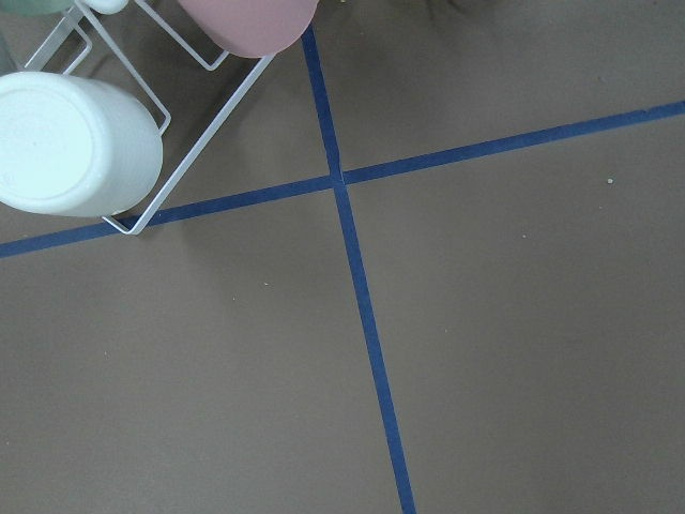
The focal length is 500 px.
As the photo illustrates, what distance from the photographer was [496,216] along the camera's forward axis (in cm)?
36.3

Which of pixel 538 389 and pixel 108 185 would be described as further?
pixel 538 389

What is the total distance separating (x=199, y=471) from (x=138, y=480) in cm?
4.4

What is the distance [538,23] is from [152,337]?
361 millimetres

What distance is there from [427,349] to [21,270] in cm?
29.7

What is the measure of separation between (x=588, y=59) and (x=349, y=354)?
0.278 metres

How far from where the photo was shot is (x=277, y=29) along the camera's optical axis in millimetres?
284

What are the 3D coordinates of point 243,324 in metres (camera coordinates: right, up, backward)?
(-0.072, -0.047, -0.360)

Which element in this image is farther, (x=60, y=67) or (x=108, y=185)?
(x=60, y=67)

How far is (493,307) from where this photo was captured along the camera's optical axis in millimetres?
365

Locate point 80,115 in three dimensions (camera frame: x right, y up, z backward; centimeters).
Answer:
(-10.6, 5.8, -20.0)

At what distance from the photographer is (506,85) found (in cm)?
36.2

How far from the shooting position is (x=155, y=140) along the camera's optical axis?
0.270m

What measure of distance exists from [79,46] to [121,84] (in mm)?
38

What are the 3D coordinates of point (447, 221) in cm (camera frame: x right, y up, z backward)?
(7.6, 2.8, -36.3)

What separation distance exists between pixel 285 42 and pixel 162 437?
0.926ft

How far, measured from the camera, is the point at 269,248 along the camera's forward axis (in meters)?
0.359

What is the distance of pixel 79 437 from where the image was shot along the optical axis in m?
0.358

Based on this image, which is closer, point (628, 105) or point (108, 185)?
point (108, 185)

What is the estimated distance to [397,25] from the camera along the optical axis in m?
0.360

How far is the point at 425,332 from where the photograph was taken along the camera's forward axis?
36.4 cm
